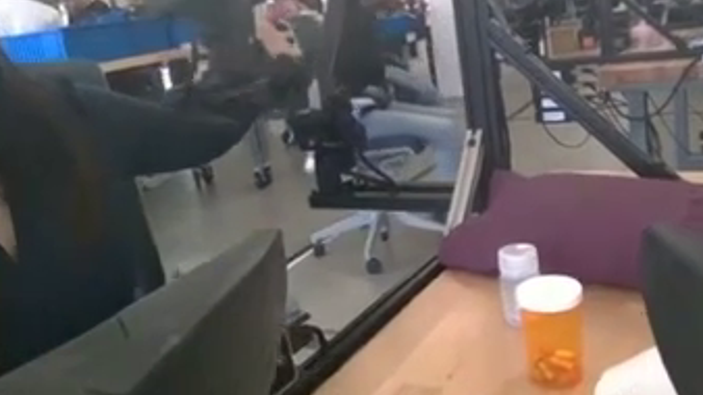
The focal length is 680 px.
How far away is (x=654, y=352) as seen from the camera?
0.384 meters

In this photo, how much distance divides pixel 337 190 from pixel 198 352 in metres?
0.865

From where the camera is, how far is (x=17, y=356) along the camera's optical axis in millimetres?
579

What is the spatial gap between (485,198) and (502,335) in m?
0.256

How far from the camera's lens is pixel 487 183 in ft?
2.561

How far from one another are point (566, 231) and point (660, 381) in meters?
0.273

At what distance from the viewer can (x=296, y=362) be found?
1.692ft

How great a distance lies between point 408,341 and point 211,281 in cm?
49.2

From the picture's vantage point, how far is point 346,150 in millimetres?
918

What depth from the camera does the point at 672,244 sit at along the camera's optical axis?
95 mm

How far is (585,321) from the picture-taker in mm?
542

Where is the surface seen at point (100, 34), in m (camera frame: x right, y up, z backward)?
(-1.072, 0.705, -2.963)

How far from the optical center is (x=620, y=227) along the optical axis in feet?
1.957

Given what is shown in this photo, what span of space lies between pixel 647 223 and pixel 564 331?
0.190 meters

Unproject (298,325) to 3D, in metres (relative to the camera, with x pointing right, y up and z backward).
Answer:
(-0.039, -0.096, -0.528)

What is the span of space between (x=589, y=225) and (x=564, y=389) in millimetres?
205

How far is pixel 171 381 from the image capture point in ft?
0.226

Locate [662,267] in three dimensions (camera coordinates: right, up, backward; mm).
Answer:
(46, -10, -97)
